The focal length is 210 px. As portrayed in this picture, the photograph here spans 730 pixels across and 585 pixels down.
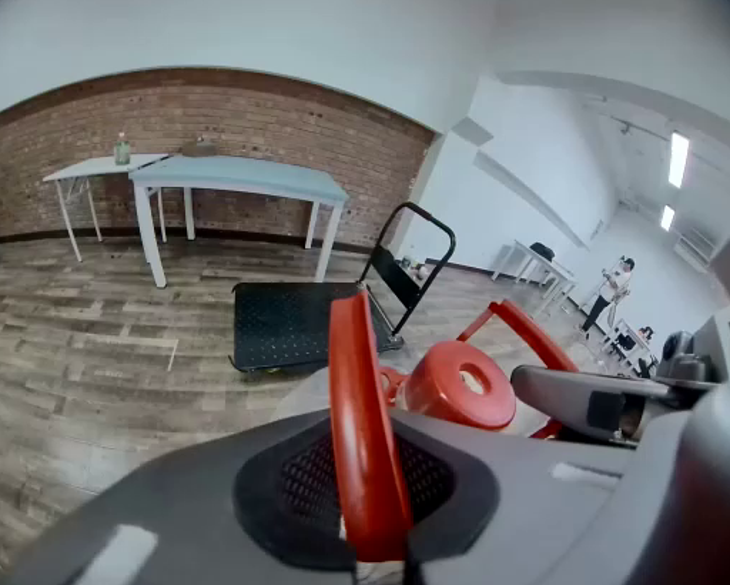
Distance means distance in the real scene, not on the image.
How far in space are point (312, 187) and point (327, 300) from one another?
2.160ft

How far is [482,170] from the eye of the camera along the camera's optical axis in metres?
2.15

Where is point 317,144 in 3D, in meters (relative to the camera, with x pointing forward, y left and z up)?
(1.554, 0.382, 1.223)

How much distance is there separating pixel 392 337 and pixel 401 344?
68mm

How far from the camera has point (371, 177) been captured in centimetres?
188.0

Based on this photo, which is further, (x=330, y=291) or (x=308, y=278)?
(x=308, y=278)

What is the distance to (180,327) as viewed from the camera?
3.125 ft

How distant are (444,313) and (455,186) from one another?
1280mm

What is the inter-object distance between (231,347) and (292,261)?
3.265 ft

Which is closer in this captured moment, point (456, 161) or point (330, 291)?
point (330, 291)

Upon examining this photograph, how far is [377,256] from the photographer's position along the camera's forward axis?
4.325 ft

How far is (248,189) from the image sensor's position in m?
0.95

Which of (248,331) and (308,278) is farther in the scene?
(308,278)

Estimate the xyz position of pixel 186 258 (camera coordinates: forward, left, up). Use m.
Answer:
(1.374, 1.400, 0.276)

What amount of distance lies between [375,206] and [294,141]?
0.96 meters

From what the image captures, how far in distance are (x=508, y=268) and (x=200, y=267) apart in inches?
174.54

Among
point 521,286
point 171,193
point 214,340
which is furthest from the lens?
point 521,286

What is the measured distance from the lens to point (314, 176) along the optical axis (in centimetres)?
141.4

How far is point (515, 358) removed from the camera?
5.784 ft

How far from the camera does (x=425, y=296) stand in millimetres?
2090

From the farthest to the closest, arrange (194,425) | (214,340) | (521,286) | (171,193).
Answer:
(521,286) → (171,193) → (214,340) → (194,425)

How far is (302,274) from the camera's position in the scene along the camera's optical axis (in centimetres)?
170.7

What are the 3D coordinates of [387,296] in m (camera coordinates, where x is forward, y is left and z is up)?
(1.863, -0.193, -0.031)
